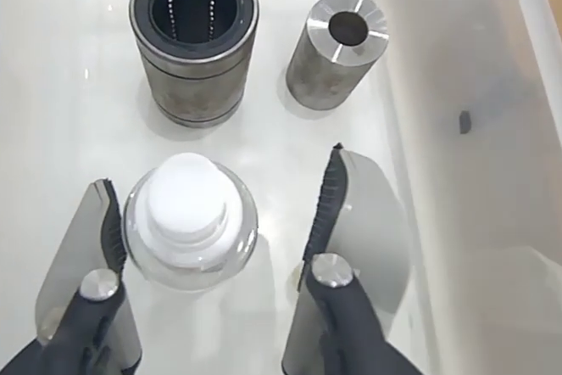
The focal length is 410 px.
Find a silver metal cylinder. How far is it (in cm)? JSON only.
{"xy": [194, 9], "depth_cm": 18.4}
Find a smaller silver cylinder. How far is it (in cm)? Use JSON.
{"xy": [344, 34], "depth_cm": 18.6}
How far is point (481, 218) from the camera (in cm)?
16.2
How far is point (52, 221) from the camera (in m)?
0.204
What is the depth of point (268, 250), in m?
0.209
